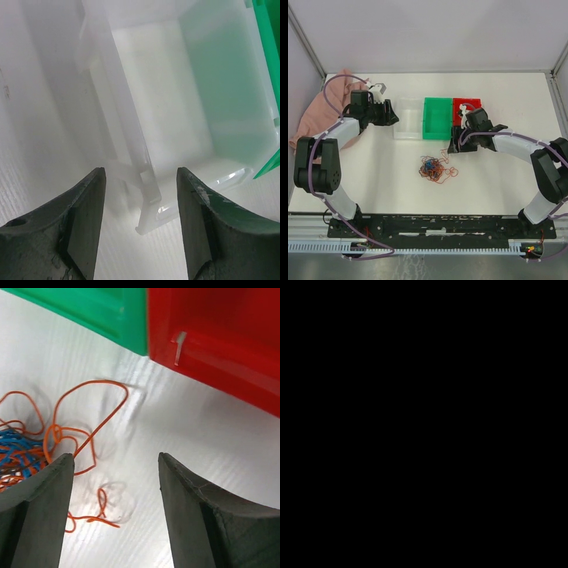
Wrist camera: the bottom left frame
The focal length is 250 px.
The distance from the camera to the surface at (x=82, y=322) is 13.6 centimetres.
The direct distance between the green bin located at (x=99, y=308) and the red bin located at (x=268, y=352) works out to 7.9 centimetres.
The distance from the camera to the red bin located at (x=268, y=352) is 11.2 centimetres.
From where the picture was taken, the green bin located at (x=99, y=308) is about 12.0 centimetres away.
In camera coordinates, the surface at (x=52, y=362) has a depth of 19.0 centimetres.
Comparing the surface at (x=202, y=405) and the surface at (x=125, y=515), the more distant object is the surface at (x=125, y=515).
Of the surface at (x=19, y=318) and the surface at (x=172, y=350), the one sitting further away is the surface at (x=19, y=318).
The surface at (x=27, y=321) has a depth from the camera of 18.7 centimetres.
